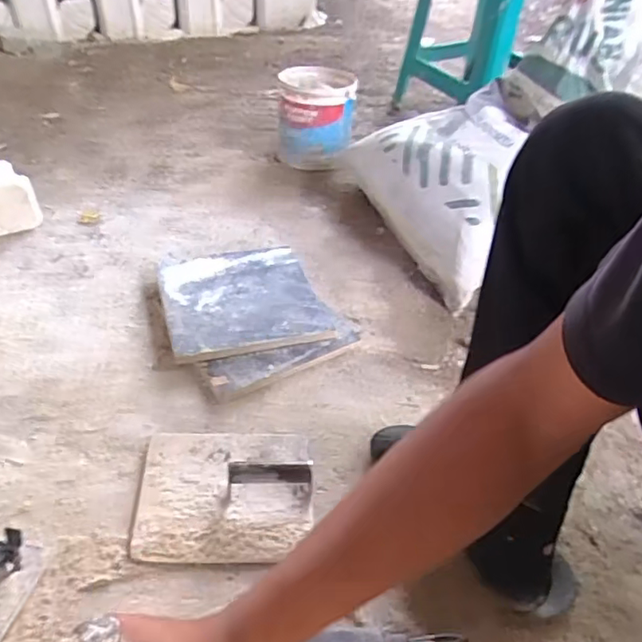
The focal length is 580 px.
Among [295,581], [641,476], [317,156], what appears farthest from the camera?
[317,156]

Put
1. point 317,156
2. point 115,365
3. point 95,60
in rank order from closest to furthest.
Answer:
point 115,365 → point 317,156 → point 95,60

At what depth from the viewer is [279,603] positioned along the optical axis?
0.355 m

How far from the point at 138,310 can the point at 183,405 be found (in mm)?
219

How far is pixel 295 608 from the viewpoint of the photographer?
356 millimetres

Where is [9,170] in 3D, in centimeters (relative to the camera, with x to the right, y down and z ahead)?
(-57.3, -27.7, 104.1)

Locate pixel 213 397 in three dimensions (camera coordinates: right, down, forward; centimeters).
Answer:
(-14.9, 10.6, 81.1)

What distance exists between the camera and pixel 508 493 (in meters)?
0.382

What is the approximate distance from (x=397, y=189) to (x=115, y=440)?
66.3 cm

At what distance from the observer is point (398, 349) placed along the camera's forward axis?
0.935 meters

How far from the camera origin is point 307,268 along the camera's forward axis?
104.6 cm

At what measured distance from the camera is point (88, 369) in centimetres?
82.7

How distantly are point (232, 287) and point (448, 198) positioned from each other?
1.309 feet

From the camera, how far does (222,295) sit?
94.1 cm

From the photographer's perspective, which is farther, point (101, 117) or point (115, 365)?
point (101, 117)

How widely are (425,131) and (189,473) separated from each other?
0.737m

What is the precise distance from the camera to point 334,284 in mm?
1026

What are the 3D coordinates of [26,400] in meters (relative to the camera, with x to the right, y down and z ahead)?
(-0.401, 0.107, 0.785)

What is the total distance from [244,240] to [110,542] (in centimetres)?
61.5

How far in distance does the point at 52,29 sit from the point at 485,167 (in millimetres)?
1574

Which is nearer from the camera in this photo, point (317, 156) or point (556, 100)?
point (556, 100)

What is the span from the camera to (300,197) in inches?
49.18

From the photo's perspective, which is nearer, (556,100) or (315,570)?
(315,570)
